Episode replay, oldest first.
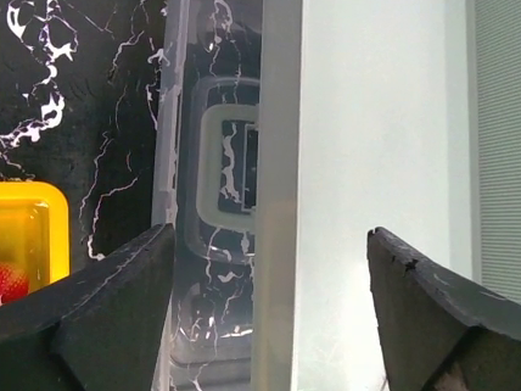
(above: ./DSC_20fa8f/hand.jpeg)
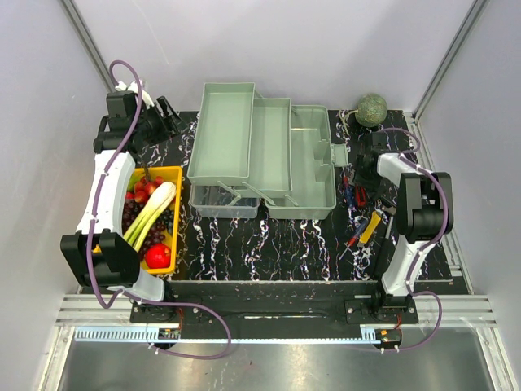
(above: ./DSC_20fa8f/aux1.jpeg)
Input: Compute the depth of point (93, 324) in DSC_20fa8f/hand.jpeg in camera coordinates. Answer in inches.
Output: The estimated depth of point (93, 324) in DSC_20fa8f/hand.jpeg from the camera is 3 in.
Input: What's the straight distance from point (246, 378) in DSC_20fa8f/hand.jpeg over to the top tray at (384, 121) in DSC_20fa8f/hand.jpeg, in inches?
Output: Measured in 3D, the distance from point (246, 378) in DSC_20fa8f/hand.jpeg to the top tray at (384, 121) in DSC_20fa8f/hand.jpeg is 11 in.
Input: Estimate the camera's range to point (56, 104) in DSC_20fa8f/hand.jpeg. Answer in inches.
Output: Point (56, 104) in DSC_20fa8f/hand.jpeg sits 15 in from the camera.
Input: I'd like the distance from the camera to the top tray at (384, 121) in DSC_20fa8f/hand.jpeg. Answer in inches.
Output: The camera sees the top tray at (384, 121) in DSC_20fa8f/hand.jpeg at a depth of 11 in.
